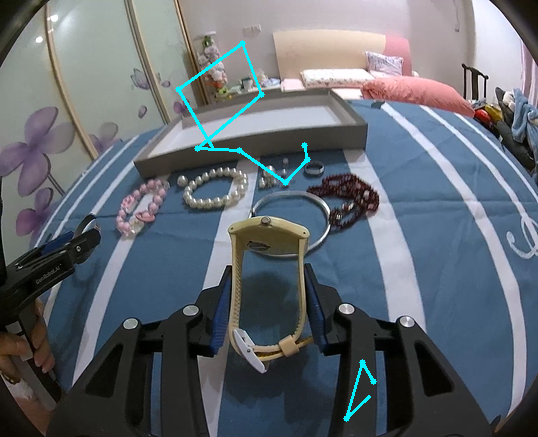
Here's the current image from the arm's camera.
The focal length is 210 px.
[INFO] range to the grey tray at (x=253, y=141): 23.4 cm
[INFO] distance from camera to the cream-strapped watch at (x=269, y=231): 12.0 cm
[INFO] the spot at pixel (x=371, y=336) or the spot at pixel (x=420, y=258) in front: the spot at pixel (x=371, y=336)
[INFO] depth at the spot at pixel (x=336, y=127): 21.5 cm
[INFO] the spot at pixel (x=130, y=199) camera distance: 23.2 cm
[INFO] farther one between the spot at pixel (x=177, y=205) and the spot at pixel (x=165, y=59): the spot at pixel (x=165, y=59)
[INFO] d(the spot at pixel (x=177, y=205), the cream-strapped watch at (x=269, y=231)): 14.3 cm
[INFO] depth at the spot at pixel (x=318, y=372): 9.3 cm
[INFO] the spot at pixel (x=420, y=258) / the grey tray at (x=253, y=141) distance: 21.2 cm
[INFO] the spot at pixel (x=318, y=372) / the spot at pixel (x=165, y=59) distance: 204.8 cm
